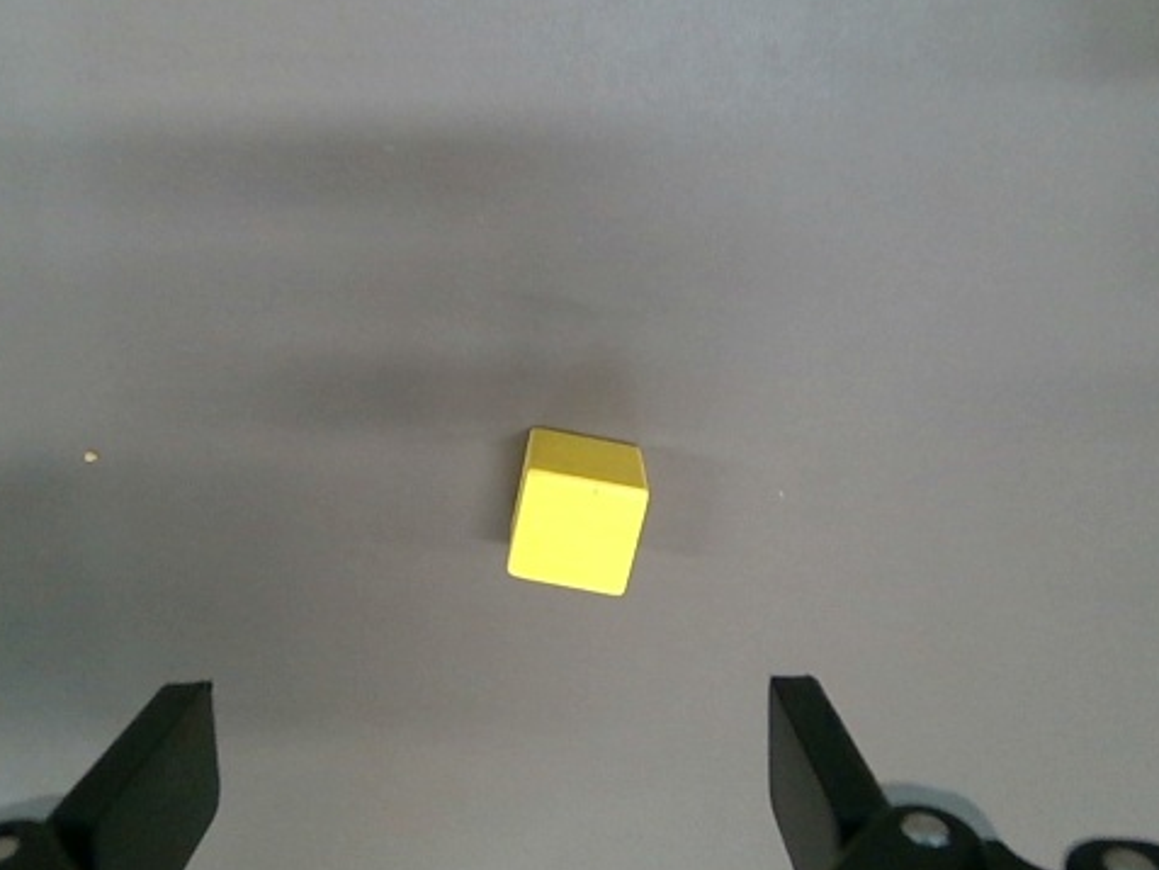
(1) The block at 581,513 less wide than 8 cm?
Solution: yes
